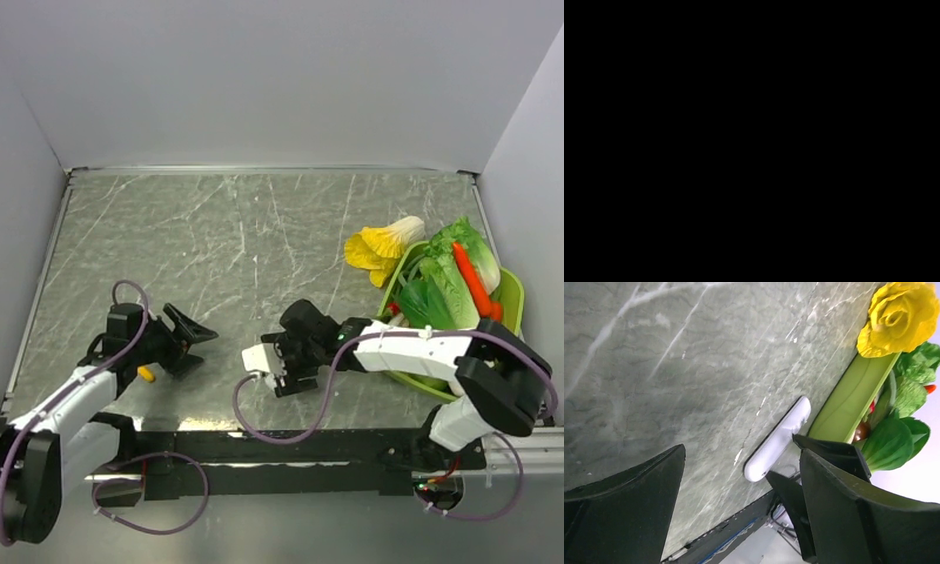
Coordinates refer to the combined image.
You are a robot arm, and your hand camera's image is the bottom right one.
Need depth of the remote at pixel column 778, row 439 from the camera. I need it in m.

I'd say 0.302 m.

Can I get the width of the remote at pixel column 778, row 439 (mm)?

Approximately 30 mm.

